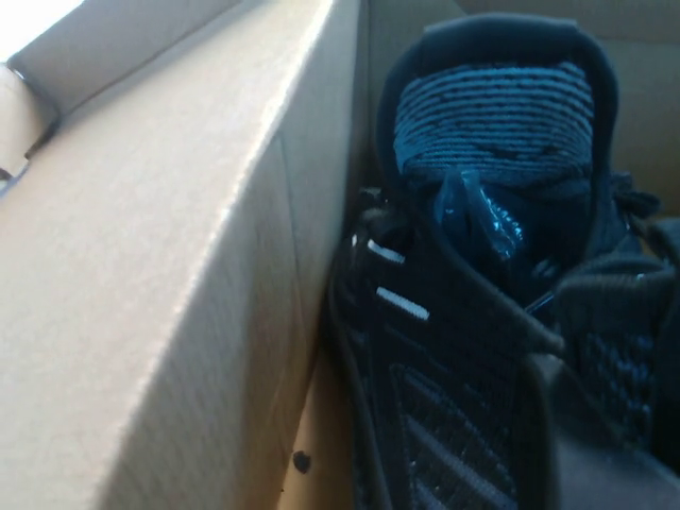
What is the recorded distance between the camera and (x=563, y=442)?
0.079 metres
